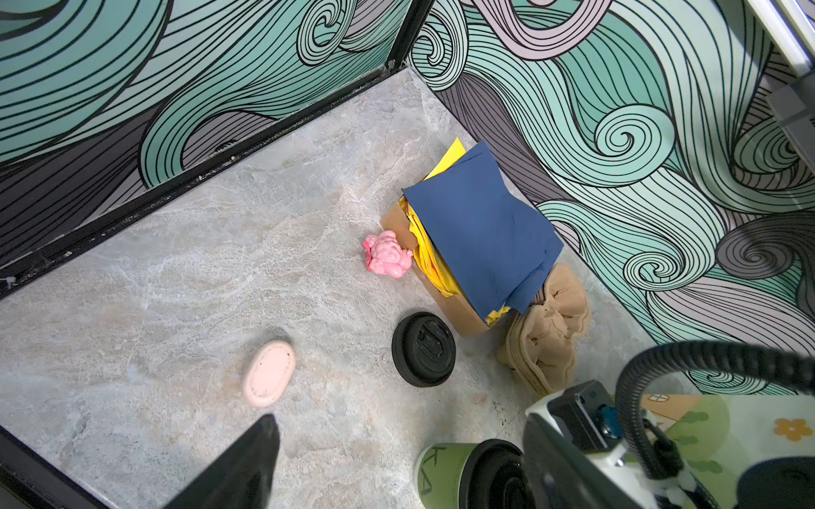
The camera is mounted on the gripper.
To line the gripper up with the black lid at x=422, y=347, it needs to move 3 cm right.
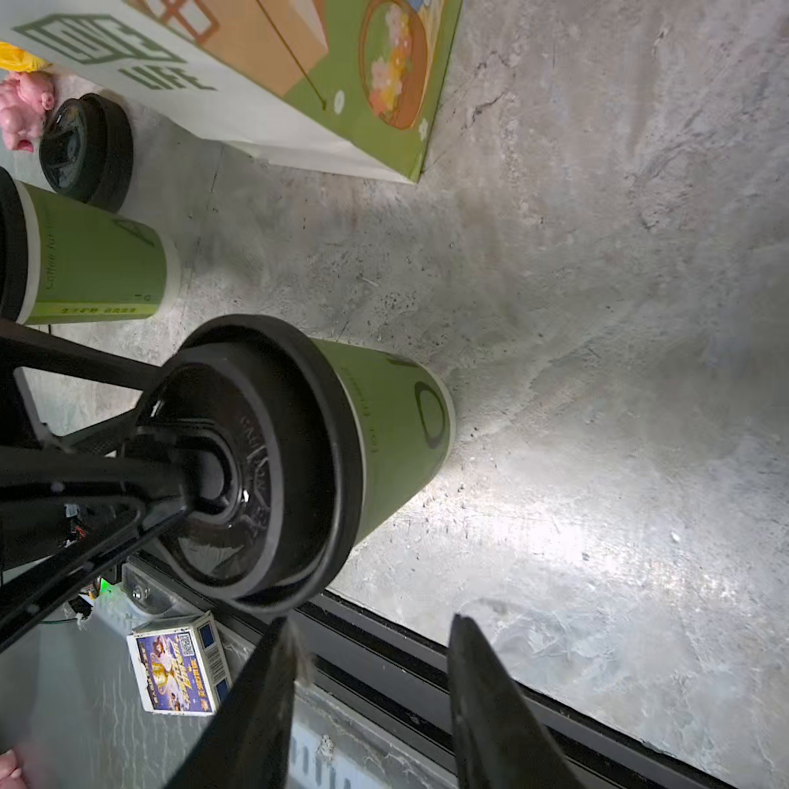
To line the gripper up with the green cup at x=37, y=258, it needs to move 18 cm left.
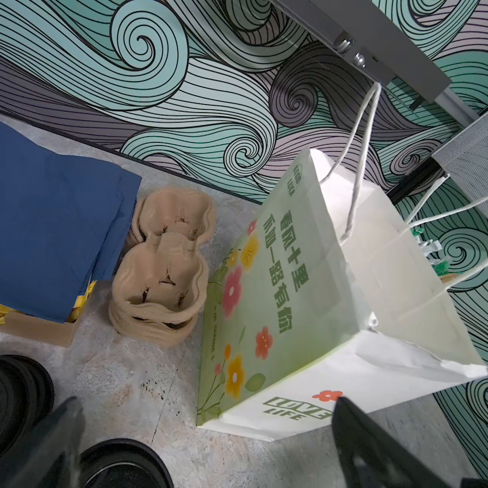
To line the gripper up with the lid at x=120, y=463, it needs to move 6 cm left.
